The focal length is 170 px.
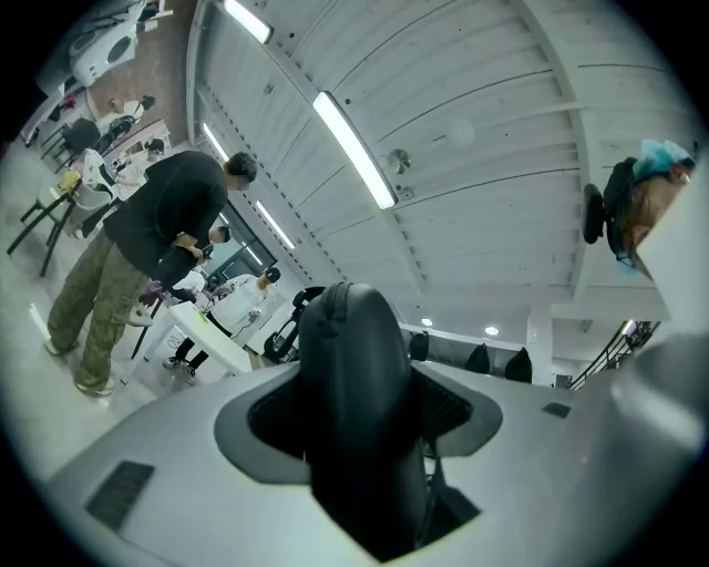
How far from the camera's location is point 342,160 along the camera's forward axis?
5.642ft

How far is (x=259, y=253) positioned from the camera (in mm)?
4361

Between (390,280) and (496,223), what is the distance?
6.180 feet

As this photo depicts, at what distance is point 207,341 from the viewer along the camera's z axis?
93.0 centimetres

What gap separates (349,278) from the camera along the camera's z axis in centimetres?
373.2

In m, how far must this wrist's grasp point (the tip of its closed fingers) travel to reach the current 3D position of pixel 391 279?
2.82

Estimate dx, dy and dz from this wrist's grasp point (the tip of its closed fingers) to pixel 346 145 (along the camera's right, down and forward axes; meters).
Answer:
(-0.123, -1.224, 1.096)

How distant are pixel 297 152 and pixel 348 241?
1.60 m

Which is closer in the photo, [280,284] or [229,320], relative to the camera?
[229,320]

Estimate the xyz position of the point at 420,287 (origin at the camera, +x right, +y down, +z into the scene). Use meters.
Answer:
(0.873, 0.090, 2.315)

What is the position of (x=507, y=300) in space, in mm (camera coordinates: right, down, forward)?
(1933, 255, 1750)

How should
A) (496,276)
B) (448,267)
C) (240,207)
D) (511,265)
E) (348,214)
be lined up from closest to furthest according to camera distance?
(511,265) → (496,276) → (448,267) → (348,214) → (240,207)

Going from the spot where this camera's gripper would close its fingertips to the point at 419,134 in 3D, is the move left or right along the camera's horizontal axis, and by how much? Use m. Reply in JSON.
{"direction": "right", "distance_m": 0.512}

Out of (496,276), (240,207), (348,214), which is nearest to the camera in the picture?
(496,276)

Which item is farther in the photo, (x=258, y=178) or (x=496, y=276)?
(x=258, y=178)

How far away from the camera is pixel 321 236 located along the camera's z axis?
3121 mm

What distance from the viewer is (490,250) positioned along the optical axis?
1513 mm

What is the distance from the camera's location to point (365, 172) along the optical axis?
4.334ft

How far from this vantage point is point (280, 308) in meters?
4.42

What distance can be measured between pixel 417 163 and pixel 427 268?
1.35m

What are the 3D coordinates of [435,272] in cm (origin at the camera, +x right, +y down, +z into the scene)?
(105.5, -11.3, 218.8)

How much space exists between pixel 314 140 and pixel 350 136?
36.79 inches

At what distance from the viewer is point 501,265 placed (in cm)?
152.6

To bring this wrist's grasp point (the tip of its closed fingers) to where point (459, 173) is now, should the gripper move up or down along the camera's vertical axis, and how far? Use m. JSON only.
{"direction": "up", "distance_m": 1.009}

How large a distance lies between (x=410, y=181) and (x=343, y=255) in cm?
193.5

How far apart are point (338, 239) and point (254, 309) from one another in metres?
1.80

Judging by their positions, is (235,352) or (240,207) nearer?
(235,352)
